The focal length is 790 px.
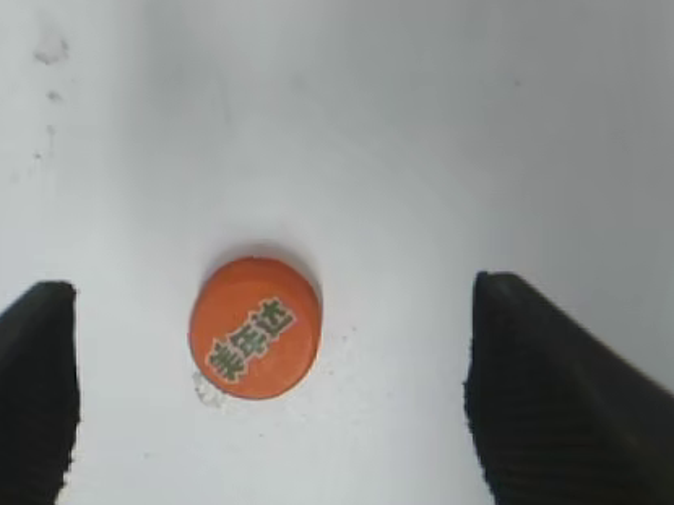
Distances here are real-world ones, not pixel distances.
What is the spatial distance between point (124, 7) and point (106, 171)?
0.118 ft

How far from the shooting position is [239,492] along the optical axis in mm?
197

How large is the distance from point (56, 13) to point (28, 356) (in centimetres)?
9.2

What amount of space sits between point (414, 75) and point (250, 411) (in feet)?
0.283

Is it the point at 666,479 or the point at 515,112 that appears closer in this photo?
the point at 666,479

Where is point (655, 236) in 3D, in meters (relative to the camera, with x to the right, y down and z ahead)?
(0.066, -0.004, 0.173)

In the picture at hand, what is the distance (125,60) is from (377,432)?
0.333 feet

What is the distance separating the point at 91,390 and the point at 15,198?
0.160 feet

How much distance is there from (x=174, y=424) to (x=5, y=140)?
0.252 ft

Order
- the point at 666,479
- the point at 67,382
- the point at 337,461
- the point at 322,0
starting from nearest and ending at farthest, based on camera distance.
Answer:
1. the point at 666,479
2. the point at 67,382
3. the point at 322,0
4. the point at 337,461

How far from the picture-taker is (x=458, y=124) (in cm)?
16.7

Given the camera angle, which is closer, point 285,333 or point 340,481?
point 285,333

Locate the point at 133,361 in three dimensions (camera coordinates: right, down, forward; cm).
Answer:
(-4.7, 2.5, 18.7)

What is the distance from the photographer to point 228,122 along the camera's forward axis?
0.168 metres

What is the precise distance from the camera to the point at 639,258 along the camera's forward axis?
175mm

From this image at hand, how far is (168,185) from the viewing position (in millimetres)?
173

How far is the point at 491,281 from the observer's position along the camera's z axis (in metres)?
0.116

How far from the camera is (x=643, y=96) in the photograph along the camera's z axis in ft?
0.537

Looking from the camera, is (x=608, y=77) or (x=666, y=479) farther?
(x=608, y=77)

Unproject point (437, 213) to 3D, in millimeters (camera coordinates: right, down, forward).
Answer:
(22, -8, 173)

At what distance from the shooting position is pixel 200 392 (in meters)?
0.189

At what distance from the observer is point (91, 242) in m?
0.178

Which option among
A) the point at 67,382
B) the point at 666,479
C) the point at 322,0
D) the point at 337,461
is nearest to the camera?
the point at 666,479
